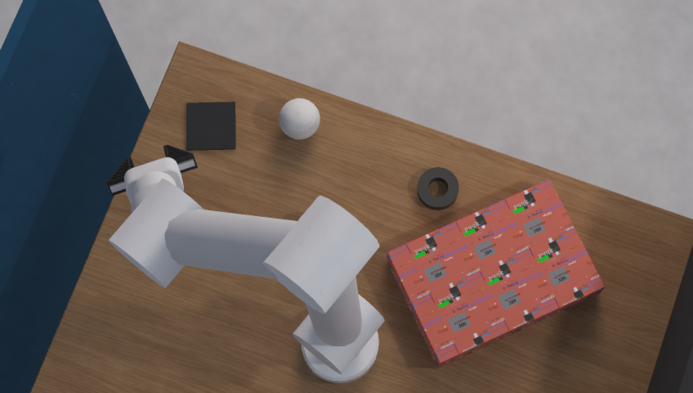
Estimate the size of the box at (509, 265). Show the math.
True size: about 28.8 cm
Edge pixels: (410, 311), (577, 234)
Size in the image = sqrt((577 - 410)^2 + (311 - 234)^2) = 184 px
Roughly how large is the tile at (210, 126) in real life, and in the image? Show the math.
True size: about 7.9 cm
Edge pixels: (186, 126), (234, 126)
Size in the image = 234 - 186 = 48 px
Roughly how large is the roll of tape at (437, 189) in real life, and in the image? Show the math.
True size: about 6.7 cm
Edge pixels: (431, 208), (444, 169)
Size in the image = sqrt((444 - 431)^2 + (208 - 169)^2) = 41 px
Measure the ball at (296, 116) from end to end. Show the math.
True size: about 6.4 cm
Edge pixels: (285, 104), (313, 133)
Size in the image = sqrt((313 - 285)^2 + (133 - 104)^2) = 40 px
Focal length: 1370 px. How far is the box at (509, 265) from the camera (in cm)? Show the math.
Depth = focal length * true size / size in the image = 1370 * 28.8 / 184 = 214.4 cm
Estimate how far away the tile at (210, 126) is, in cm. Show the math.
Depth = focal length * true size / size in the image = 1370 * 7.9 / 48 = 225.5 cm
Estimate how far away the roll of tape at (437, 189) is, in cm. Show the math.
Depth = focal length * true size / size in the image = 1370 * 6.7 / 41 = 223.9 cm
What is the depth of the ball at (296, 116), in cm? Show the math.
Depth = focal length * true size / size in the image = 1370 * 6.4 / 40 = 219.2 cm
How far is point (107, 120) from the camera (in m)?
2.56
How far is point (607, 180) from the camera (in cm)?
305.9
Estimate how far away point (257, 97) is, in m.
2.27
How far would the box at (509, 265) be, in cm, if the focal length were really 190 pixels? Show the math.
Depth = focal length * true size / size in the image = 190 * 28.8 / 184 = 29.7 cm
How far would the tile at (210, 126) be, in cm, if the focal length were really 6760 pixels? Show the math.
Depth = focal length * true size / size in the image = 6760 * 7.9 / 48 = 1112.6 cm
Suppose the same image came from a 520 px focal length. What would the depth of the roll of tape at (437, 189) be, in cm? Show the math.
Depth = focal length * true size / size in the image = 520 * 6.7 / 41 = 85.0 cm
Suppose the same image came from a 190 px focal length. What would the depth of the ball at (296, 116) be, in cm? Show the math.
Depth = focal length * true size / size in the image = 190 * 6.4 / 40 = 30.4 cm
